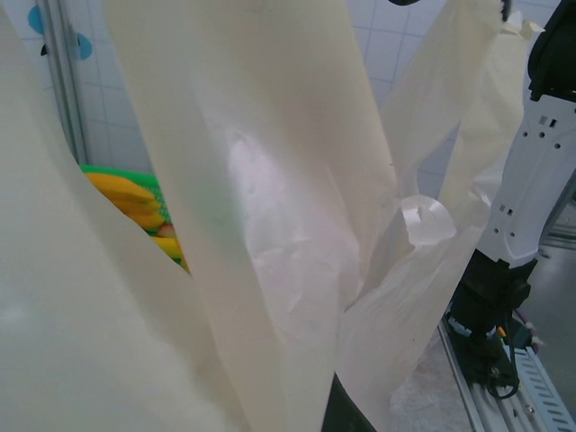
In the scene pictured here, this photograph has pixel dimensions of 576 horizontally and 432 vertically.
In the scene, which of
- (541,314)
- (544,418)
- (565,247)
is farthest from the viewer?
(565,247)

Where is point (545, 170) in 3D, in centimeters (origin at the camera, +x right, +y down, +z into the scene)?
(27.3, -5.0, 36.8)

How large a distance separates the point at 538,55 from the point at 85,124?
799mm

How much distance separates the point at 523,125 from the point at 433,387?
0.323 m

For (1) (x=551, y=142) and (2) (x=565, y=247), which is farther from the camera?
(2) (x=565, y=247)

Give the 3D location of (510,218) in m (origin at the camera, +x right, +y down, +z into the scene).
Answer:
(0.262, 0.001, 0.409)

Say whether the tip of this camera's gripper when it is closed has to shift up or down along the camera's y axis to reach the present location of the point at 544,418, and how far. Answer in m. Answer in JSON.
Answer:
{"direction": "down", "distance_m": 0.207}

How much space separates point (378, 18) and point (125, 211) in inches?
21.56

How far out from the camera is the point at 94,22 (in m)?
0.656

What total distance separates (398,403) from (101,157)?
0.761m

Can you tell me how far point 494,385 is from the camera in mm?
441

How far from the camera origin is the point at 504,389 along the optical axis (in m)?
0.441

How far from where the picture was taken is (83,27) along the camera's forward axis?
66.2cm

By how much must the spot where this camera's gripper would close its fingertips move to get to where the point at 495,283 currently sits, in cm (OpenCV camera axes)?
(26.1, 5.0, 34.5)

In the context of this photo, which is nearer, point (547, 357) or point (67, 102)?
point (547, 357)

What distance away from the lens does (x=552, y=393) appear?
0.448 meters

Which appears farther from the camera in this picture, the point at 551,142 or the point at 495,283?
the point at 495,283

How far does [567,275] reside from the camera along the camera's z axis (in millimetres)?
689

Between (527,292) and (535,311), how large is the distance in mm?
189

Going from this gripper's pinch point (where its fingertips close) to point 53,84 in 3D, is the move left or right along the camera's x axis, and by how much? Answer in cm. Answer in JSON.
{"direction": "left", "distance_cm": 46.1}

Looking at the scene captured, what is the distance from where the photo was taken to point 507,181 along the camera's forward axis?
40.4cm

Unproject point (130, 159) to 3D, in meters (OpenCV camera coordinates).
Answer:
(-0.352, -0.131, 0.793)

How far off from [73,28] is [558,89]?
78.3 centimetres

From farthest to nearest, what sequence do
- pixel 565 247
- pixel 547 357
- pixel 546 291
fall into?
pixel 565 247 → pixel 546 291 → pixel 547 357

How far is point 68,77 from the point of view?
0.689m

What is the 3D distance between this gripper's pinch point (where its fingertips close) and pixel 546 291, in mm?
725

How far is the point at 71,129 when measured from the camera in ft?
2.422
